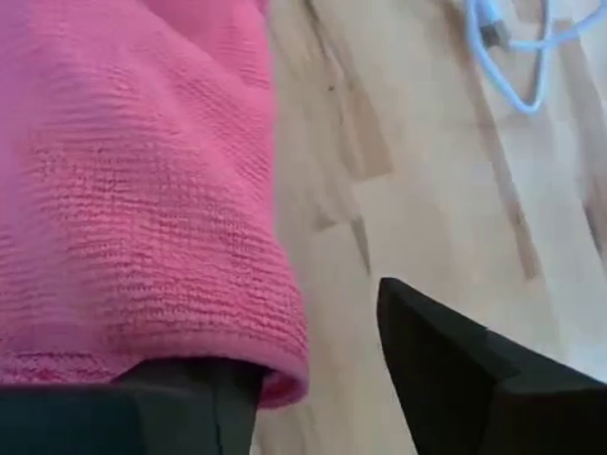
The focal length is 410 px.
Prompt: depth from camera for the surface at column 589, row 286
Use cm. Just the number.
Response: 20.8

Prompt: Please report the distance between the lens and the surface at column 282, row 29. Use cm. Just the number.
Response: 15.5

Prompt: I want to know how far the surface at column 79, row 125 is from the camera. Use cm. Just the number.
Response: 8.8

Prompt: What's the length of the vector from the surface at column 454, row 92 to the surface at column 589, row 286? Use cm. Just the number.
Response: 11.9

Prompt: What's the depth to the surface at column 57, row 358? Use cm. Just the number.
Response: 8.2

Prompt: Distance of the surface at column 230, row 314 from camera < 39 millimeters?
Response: no

